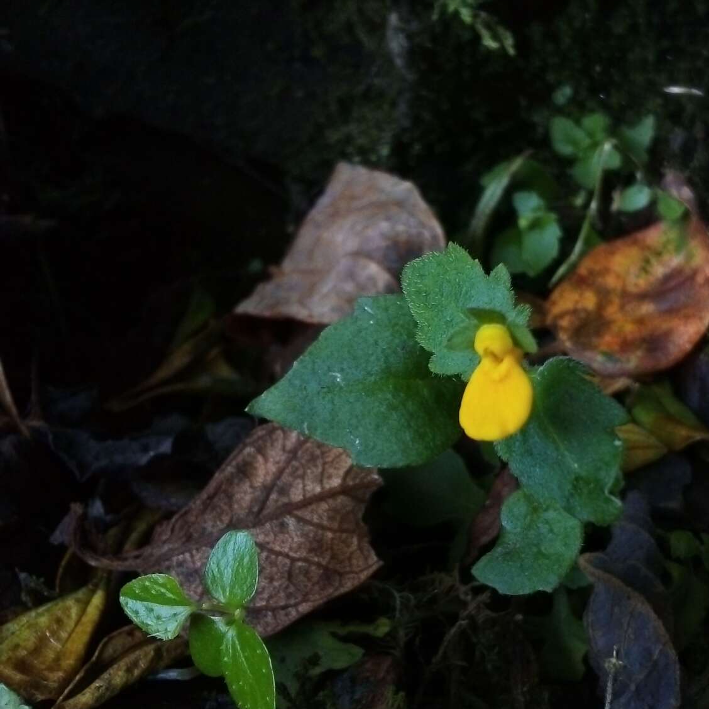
the brown rotting leaf fragment at (281, 525) ↔ the yellowing decayed leaf at (349, 247) distance = 3.5 inches.
larger camera distance the green leaf pair at (214, 623) or the surface at (453, 157) = The surface at (453, 157).
the cluster of small green leaves at (418, 405) / the green leaf pair at (214, 623) distance = 2.4 inches.
measured depth of the yellowing decayed leaf at (349, 247) = 15.8 inches.
camera range to the brown rotting leaf fragment at (281, 525) = 13.5 inches.
depth of the surface at (365, 649) = 13.3 inches.
nearer item, the green hairy leaf at (367, 388) vs the surface at (427, 96) = The green hairy leaf at (367, 388).
the cluster of small green leaves at (418, 405) depth estimate = 12.8 inches.
